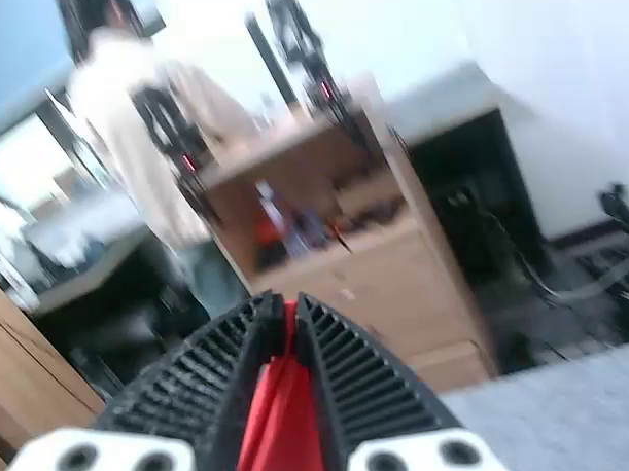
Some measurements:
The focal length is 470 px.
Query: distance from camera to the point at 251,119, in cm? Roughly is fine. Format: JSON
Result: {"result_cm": 146}
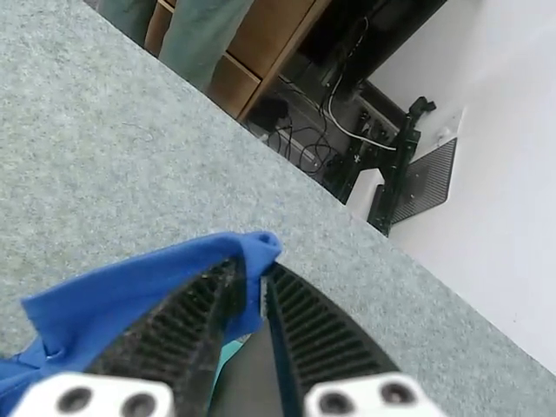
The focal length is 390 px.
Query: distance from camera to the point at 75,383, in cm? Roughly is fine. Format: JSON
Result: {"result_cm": 7}
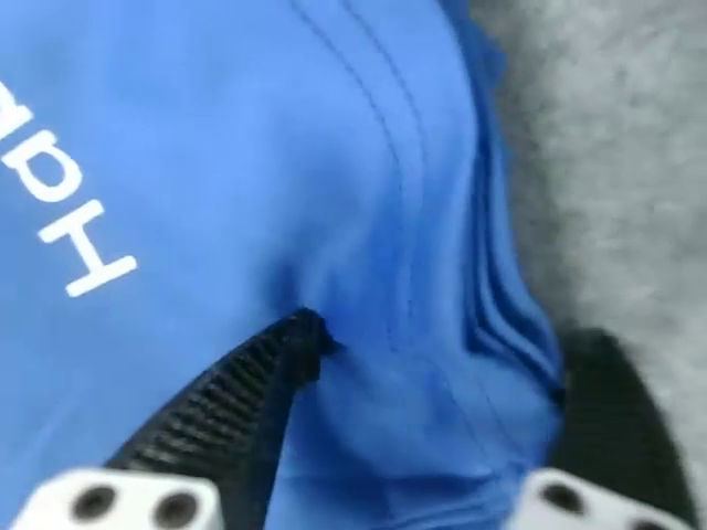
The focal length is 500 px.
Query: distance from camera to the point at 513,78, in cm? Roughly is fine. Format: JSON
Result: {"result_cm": 10}
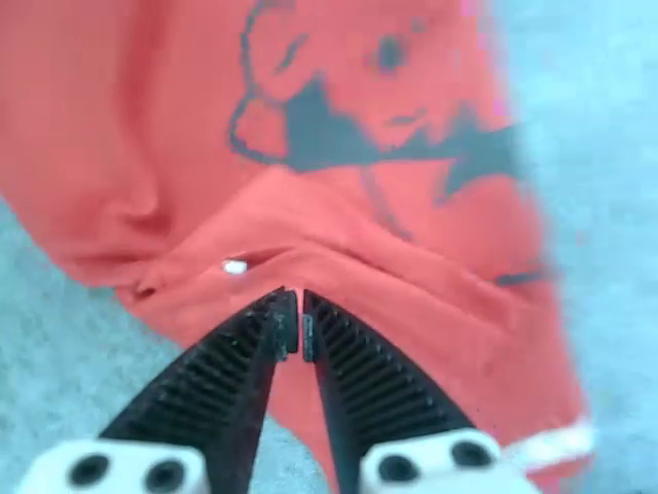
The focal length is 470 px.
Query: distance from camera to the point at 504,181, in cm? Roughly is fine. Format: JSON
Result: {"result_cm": 16}
